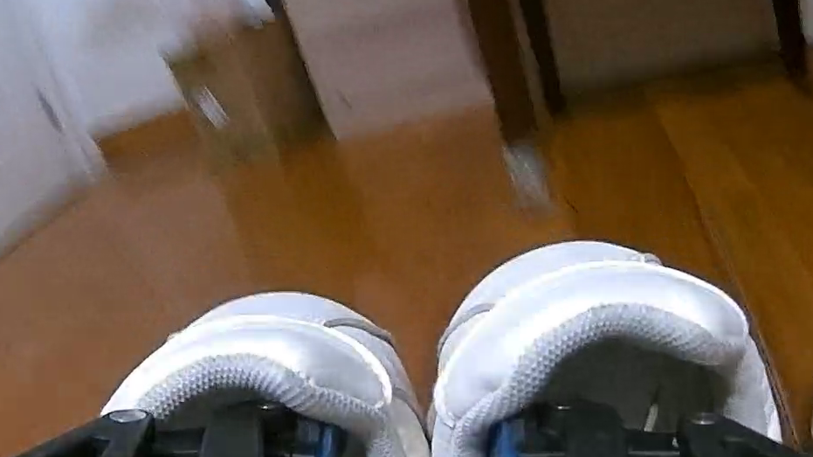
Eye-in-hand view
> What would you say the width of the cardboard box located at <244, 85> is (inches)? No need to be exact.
About 10 inches.
